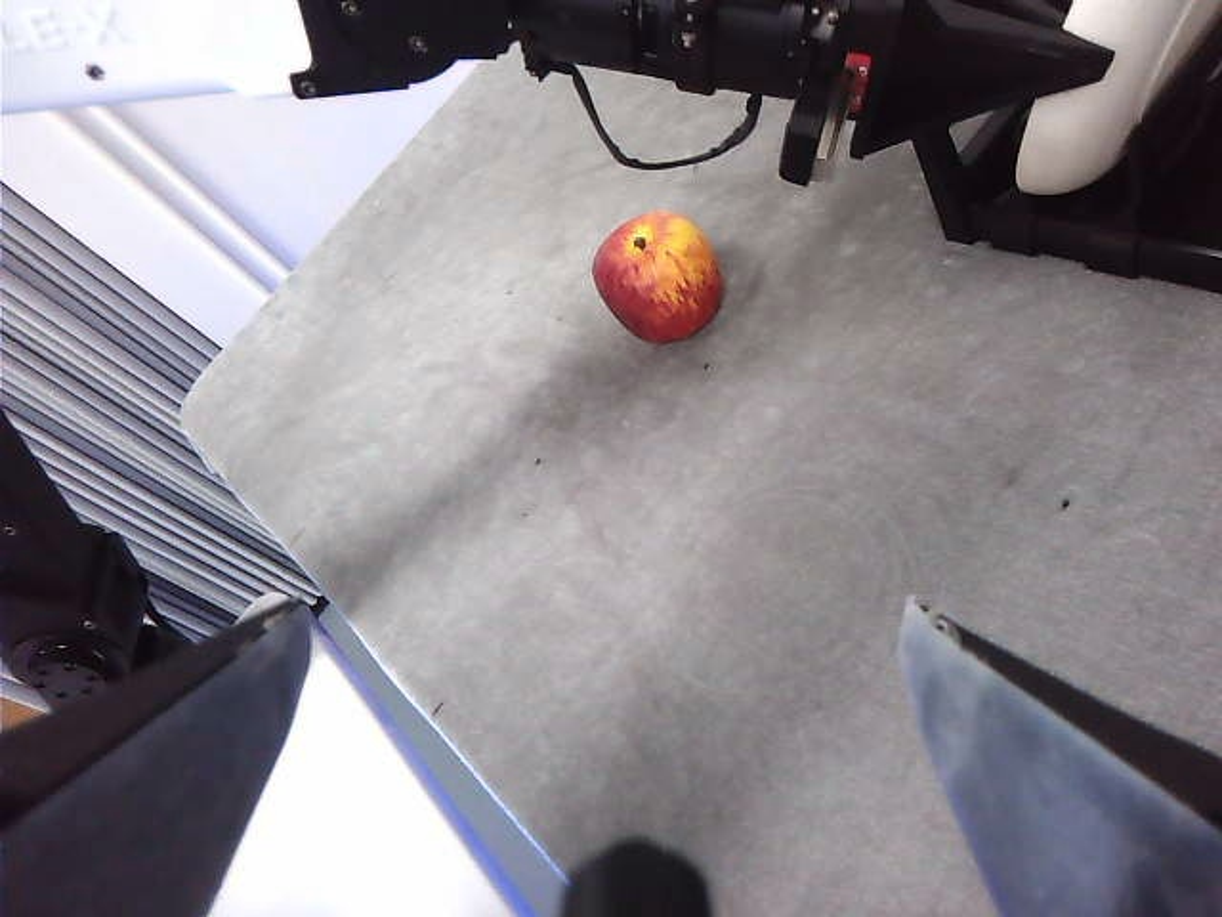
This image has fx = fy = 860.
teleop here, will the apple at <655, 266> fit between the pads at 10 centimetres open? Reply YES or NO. YES.
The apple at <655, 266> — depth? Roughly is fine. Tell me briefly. Approximately 48 centimetres.
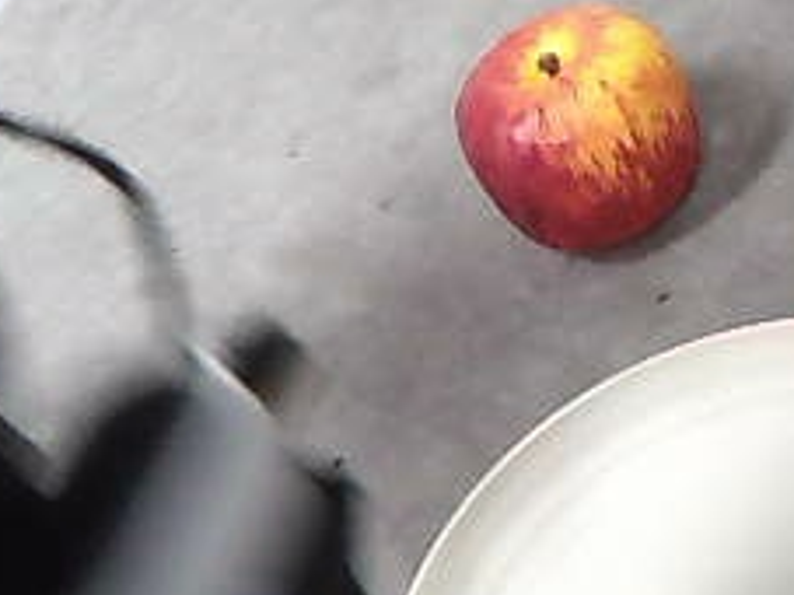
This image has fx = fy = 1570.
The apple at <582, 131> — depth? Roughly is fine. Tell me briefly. Approximately 48 centimetres.
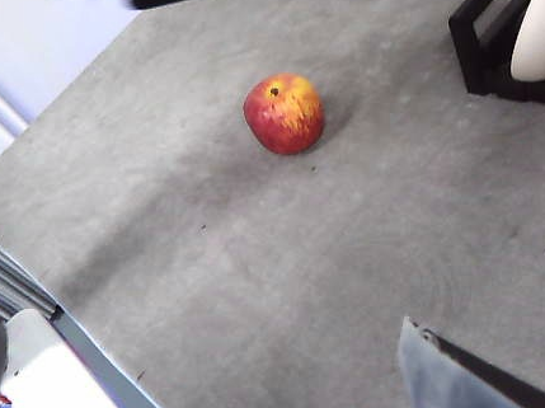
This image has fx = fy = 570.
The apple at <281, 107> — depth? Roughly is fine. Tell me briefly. Approximately 52 centimetres.
